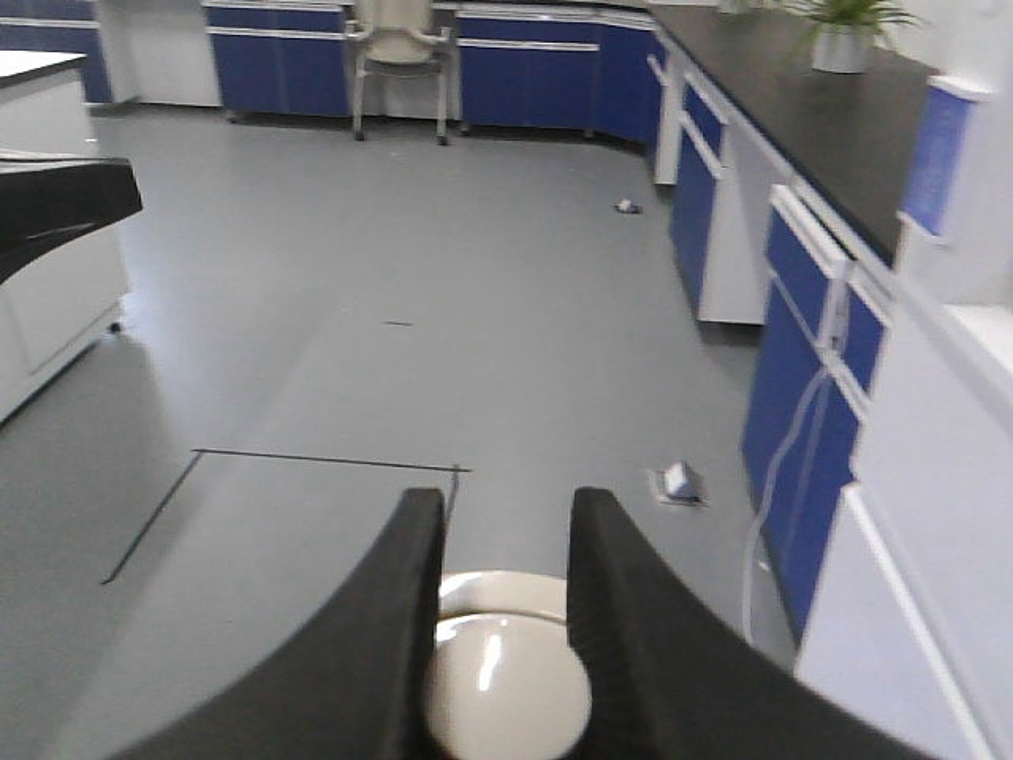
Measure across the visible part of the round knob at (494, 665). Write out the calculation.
Actual size ~ 1.4 cm
Edge pixels: (432, 665), (581, 665)
Size in pixels = 581 - 432 = 149 px
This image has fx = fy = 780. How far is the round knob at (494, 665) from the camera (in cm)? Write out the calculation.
Depth = focal length * actual size / size in pixels = 780 * 1.4 / 149 = 7.3 cm
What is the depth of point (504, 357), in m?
2.216
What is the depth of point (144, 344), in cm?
223.2
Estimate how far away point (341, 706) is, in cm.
6.4
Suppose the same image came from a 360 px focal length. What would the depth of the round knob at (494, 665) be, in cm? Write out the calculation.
Depth = focal length * actual size / size in pixels = 360 * 1.4 / 149 = 3.4 cm
